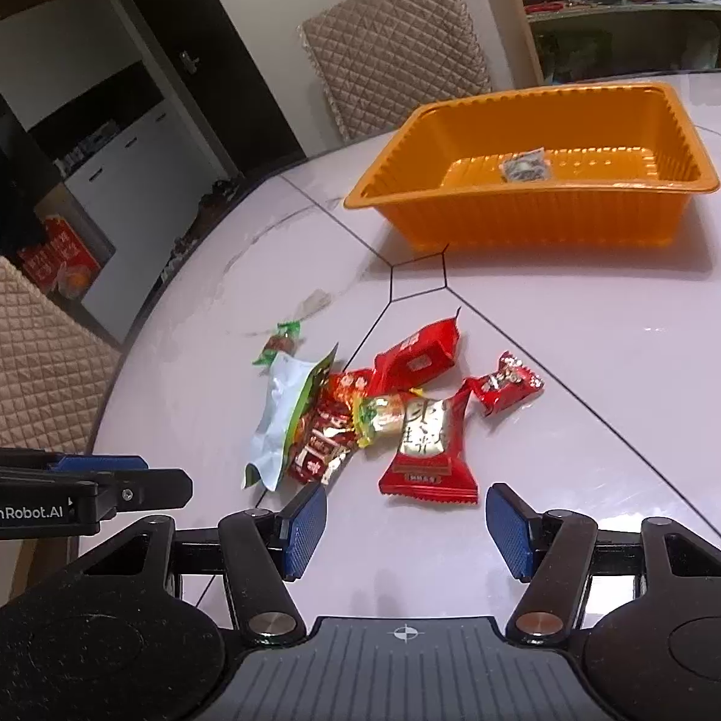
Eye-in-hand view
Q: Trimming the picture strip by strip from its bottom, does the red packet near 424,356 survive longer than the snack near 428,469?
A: yes
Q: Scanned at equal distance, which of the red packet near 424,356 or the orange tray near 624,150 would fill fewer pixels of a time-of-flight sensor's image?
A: the red packet
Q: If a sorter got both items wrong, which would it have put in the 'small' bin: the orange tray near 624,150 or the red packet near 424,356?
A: the orange tray
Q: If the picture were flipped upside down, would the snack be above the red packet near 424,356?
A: yes
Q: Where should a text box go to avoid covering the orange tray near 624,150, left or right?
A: left
